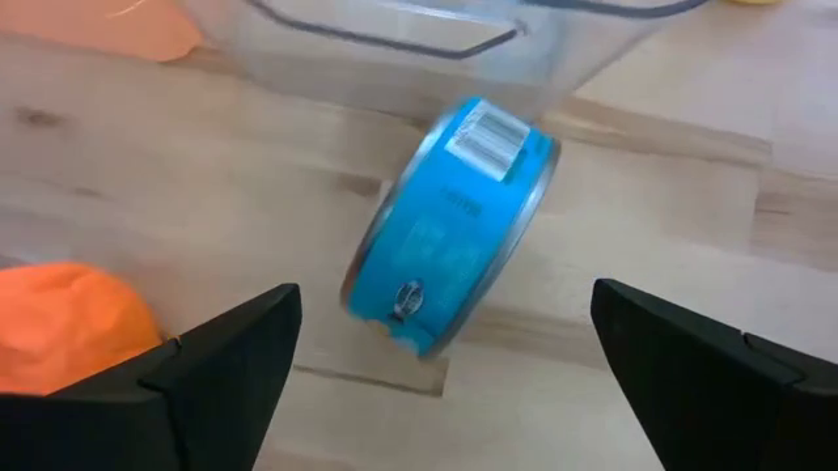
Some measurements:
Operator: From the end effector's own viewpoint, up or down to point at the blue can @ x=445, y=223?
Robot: Up
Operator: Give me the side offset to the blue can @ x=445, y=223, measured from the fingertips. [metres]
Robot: Left: 0.003 m
